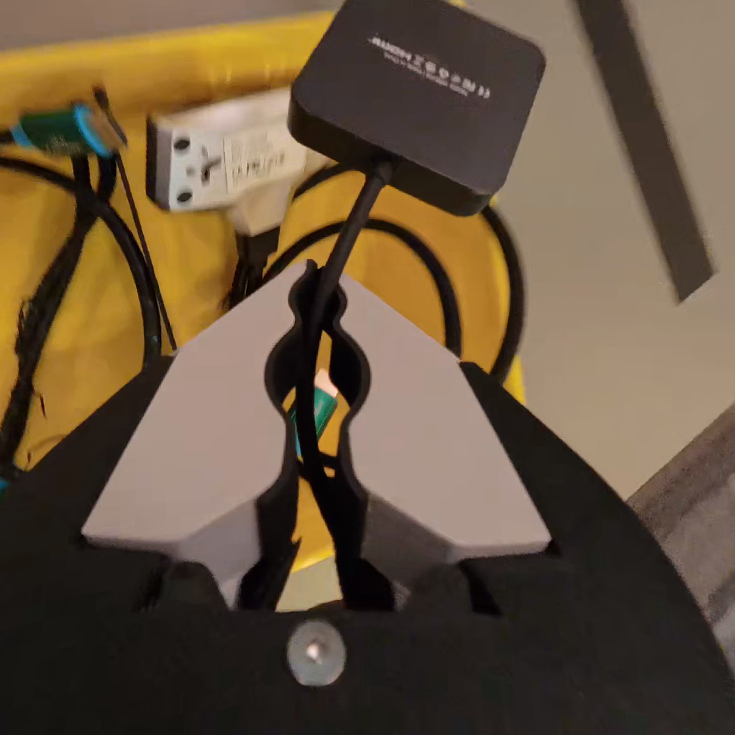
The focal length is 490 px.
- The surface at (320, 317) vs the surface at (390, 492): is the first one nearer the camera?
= No
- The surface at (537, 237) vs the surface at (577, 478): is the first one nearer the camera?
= No
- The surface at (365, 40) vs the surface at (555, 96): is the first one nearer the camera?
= Yes
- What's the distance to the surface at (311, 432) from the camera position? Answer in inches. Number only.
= 5
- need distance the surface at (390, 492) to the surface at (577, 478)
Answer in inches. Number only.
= 1
